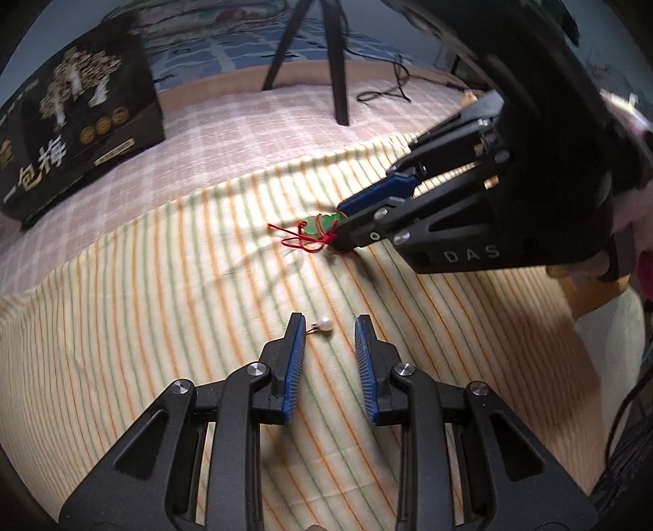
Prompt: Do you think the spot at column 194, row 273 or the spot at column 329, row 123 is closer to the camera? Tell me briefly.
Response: The spot at column 194, row 273, I think.

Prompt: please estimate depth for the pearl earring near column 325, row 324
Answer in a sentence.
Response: It's 126 millimetres away.

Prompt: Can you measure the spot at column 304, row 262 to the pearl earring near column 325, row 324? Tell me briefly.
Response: Straight line: 38 millimetres.

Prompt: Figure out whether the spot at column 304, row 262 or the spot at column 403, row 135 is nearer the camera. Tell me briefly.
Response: Should be the spot at column 304, row 262.

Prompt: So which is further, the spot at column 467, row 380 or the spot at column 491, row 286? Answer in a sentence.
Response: The spot at column 491, row 286 is more distant.

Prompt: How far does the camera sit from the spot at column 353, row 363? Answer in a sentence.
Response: Its depth is about 119 millimetres.

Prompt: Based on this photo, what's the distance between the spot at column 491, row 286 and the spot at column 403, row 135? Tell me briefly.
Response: Just about 162 millimetres.

